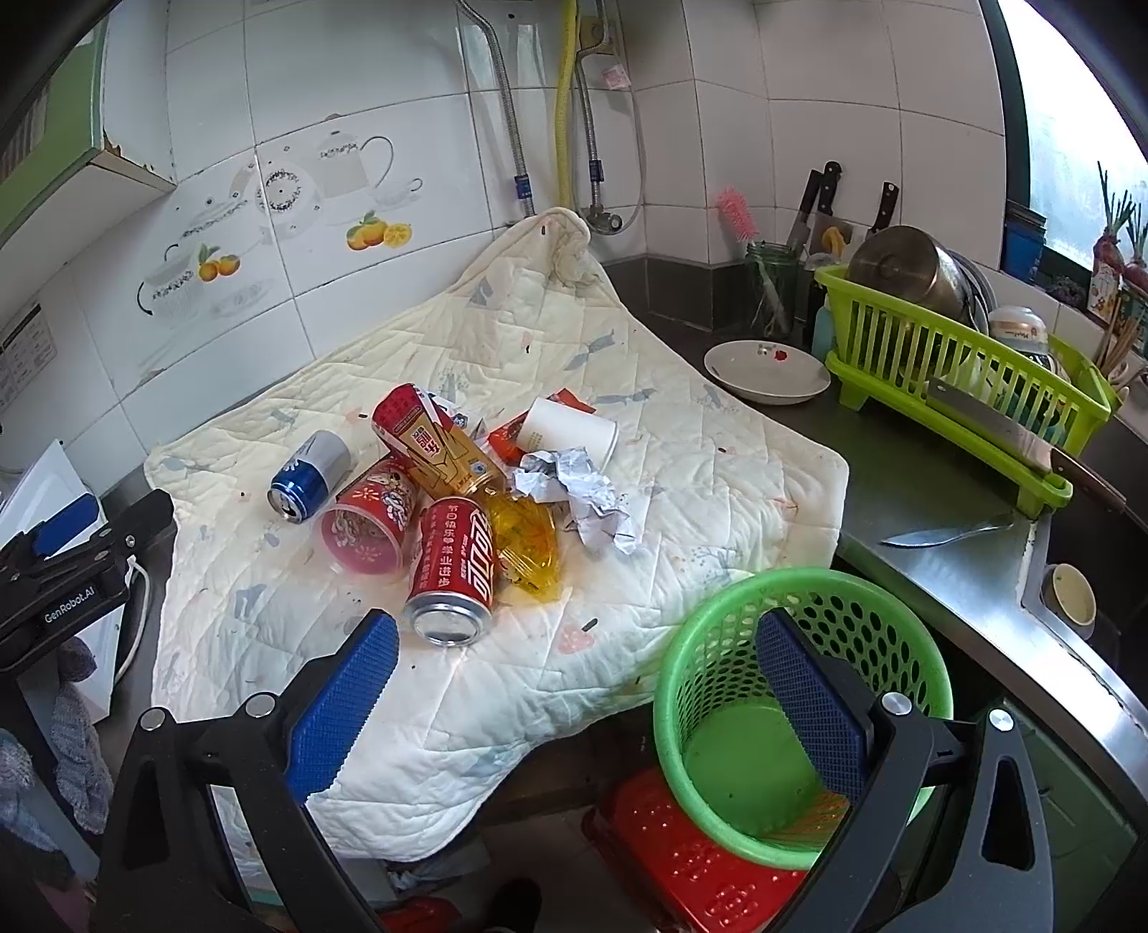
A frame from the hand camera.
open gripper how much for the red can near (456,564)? 0.057 meters
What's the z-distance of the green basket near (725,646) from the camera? 0.400 meters
